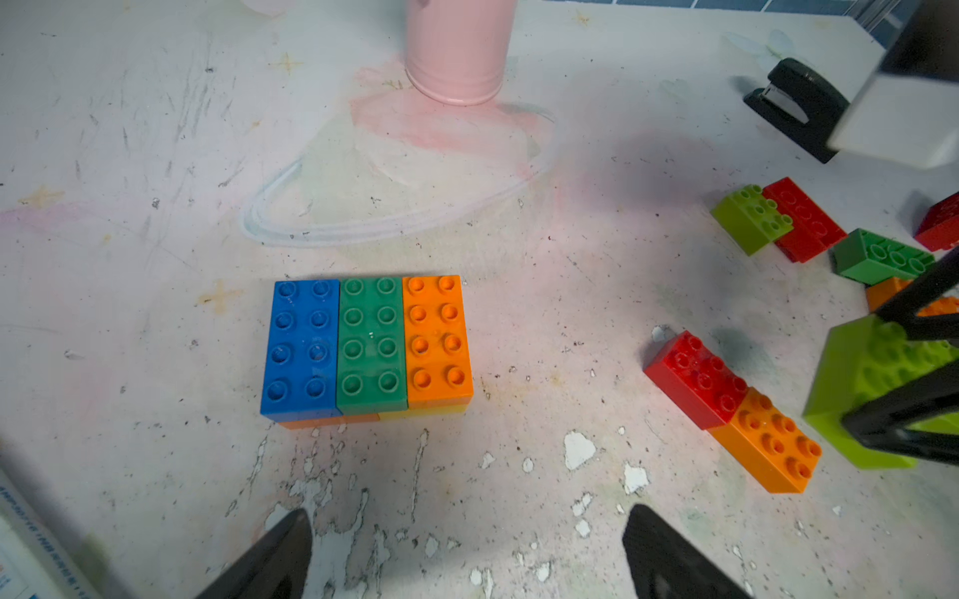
(1) The green brick located at (371, 360) stays put; if you carried the block located at (764, 440) there, would you move it right or left across the image?
a. right
b. left
Solution: b.
(2) Does the green brick located at (371, 360) come in wider than 80 mm?
a. Yes
b. No
Solution: b.
(3) With respect to the blue brick located at (301, 352), is the block located at (764, 440) on the right or the left as seen in the photo?
a. left
b. right
Solution: b.
